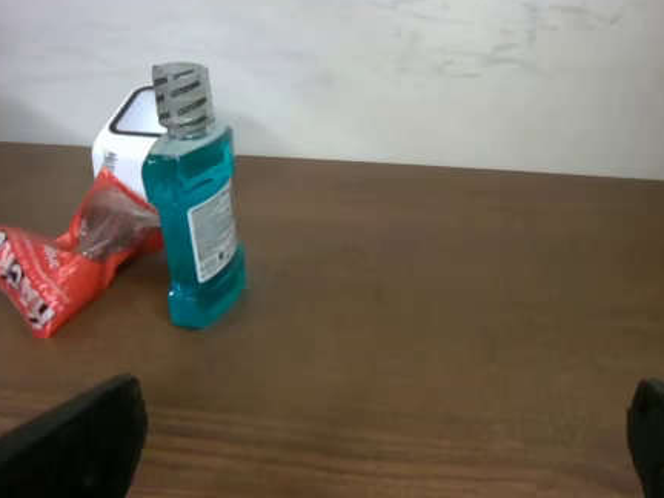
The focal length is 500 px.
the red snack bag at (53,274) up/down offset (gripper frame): down by 10 cm
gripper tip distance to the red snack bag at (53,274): 34 cm
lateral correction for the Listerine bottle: left
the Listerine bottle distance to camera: 30 cm
